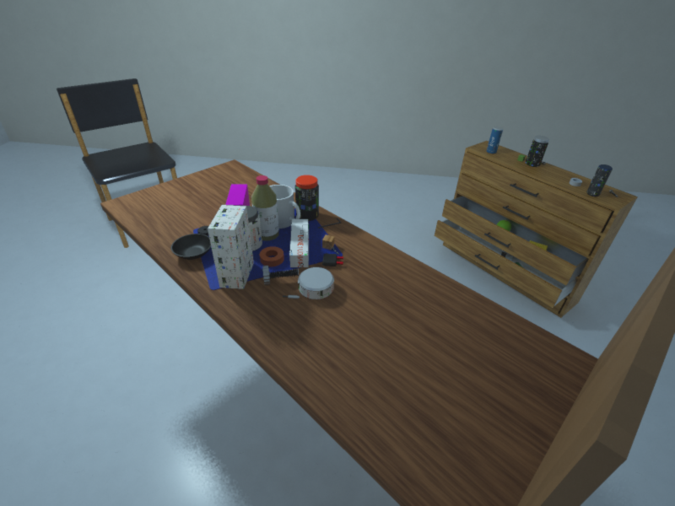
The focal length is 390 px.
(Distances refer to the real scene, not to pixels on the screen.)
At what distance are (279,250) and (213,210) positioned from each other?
32.7 cm

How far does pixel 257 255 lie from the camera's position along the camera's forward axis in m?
1.046

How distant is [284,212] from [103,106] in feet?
6.095

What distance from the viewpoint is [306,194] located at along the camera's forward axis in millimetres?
1125

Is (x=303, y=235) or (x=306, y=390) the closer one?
(x=306, y=390)

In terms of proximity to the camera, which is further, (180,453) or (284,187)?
(180,453)

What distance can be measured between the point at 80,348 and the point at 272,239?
51.50 inches

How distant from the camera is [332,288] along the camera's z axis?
936 millimetres

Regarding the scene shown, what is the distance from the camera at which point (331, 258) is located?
1023 mm

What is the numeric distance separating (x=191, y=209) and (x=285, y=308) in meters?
0.539

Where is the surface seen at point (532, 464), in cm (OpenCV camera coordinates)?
(31.7, 34.3, 63.5)

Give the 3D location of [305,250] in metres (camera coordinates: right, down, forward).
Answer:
(-0.083, -0.005, 1.003)

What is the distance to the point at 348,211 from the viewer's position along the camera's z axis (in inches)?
111.55

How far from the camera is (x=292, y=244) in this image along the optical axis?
1025 mm

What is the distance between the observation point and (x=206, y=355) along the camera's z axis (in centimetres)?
179.0

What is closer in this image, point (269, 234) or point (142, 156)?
point (269, 234)

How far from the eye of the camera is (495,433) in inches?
26.58
